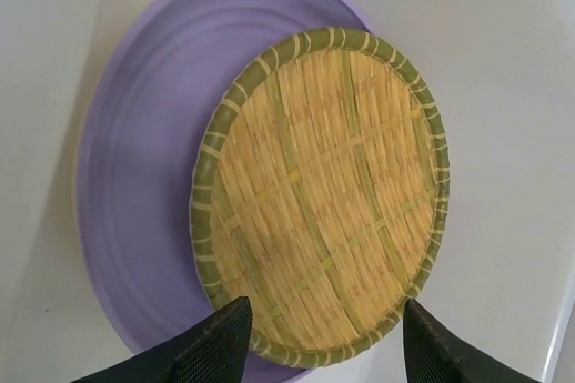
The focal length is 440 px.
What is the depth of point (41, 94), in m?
0.165
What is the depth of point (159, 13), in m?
0.149
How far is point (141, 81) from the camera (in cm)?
15.7
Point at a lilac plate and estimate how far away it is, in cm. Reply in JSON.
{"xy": [168, 74], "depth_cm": 16.4}
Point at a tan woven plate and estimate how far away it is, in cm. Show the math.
Pixel: (323, 177)
Edge pixels: (303, 367), (337, 29)
Size in the image = sqrt((337 - 303)^2 + (367 - 29)^2) = 340 px
Real size ≈ 17.0 cm
Distance = focal length * real size / size in the image = 440 * 17.0 / 340 = 22.0 cm
